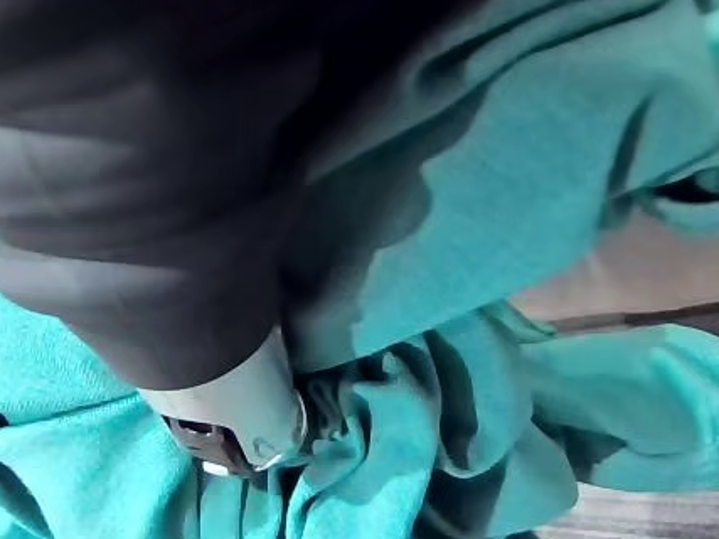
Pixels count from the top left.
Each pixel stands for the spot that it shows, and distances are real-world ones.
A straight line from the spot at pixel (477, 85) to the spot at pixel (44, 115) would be 6 centimeters long.
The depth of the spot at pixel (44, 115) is 5 centimeters.
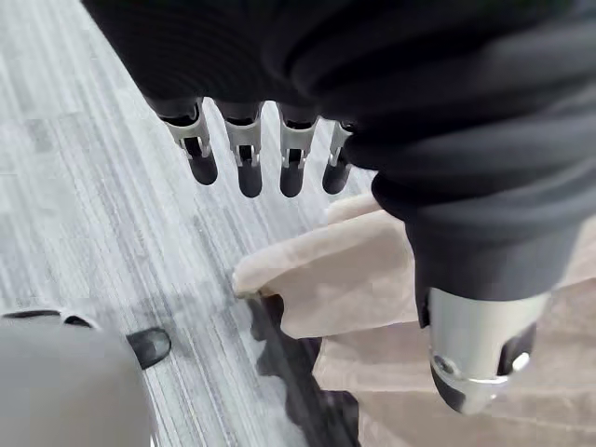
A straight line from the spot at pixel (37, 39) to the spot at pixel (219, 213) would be 51 centimeters long.
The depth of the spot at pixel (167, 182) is 58 centimeters.
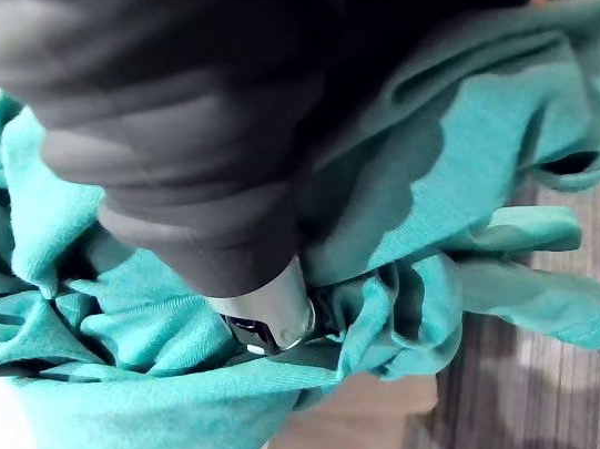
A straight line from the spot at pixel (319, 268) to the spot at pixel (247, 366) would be 4 centimeters long.
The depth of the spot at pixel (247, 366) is 10 centimeters.
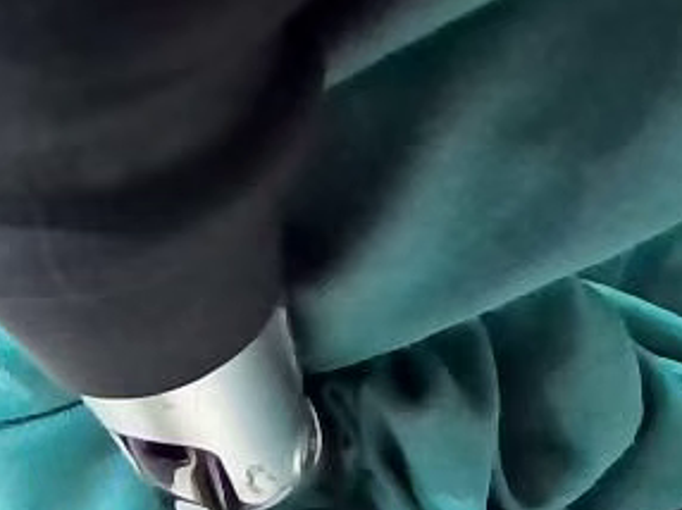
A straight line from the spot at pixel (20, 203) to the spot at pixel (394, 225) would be 4 centimeters long.
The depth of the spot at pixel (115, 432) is 9 centimeters.
